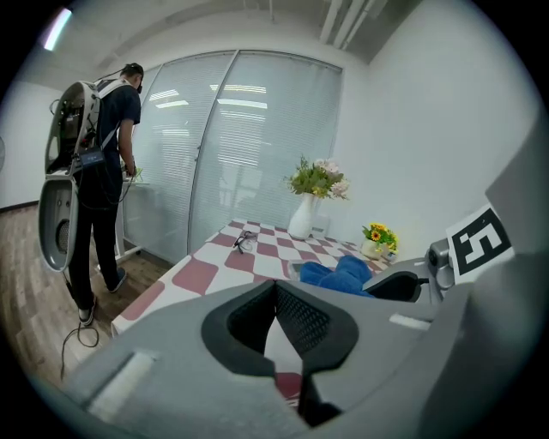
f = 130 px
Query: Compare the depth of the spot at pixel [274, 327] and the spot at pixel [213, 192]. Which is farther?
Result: The spot at pixel [213, 192]
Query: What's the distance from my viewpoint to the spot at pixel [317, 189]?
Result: 19 inches
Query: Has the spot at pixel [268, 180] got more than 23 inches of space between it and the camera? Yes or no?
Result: Yes
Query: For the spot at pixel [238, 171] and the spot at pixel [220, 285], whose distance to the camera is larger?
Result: The spot at pixel [238, 171]
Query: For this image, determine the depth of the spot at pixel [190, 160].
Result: 38 inches
